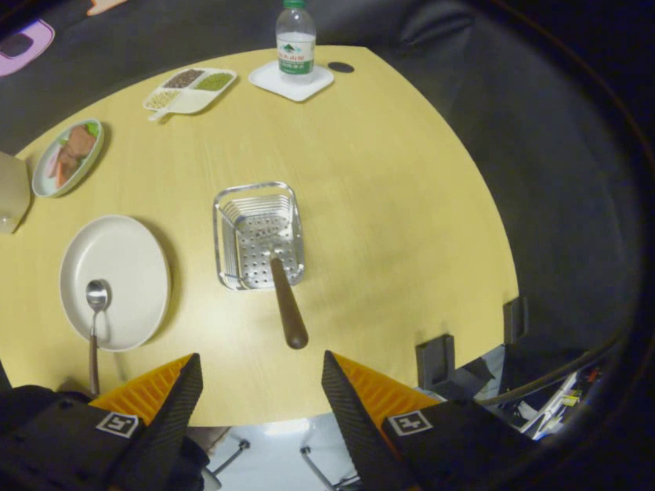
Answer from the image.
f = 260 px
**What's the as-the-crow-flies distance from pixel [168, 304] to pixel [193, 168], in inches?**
Roughly 9.2 in in a straight line.

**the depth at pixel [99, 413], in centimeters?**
Looks like 4.3 cm.

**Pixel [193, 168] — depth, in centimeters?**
Around 33.8 cm.

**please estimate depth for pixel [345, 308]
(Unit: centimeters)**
31.5 cm, roughly.

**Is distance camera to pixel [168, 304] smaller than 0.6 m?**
Yes

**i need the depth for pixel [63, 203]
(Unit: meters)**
0.288 m, roughly.

